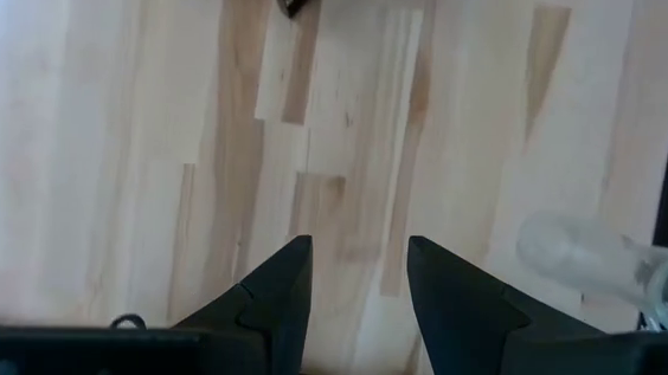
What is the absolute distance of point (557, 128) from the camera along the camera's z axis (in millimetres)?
332

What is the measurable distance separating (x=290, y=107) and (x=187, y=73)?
9.6cm

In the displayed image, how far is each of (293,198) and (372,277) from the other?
0.325 ft

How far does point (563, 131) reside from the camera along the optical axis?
33.2 cm

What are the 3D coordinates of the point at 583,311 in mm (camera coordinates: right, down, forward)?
(220, 110, 338)

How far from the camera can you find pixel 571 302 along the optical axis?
338mm

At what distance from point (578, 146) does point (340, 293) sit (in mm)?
245

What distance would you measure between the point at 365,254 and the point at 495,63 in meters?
0.201

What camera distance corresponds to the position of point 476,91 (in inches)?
13.07

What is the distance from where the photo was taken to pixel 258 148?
1.105 feet

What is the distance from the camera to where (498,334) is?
0.063m

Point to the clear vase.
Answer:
(590, 260)

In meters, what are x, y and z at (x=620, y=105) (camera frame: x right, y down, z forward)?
(0.247, -0.071, 0.331)

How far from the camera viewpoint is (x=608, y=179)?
1.094 ft

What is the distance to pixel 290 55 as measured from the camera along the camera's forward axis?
13.11 inches
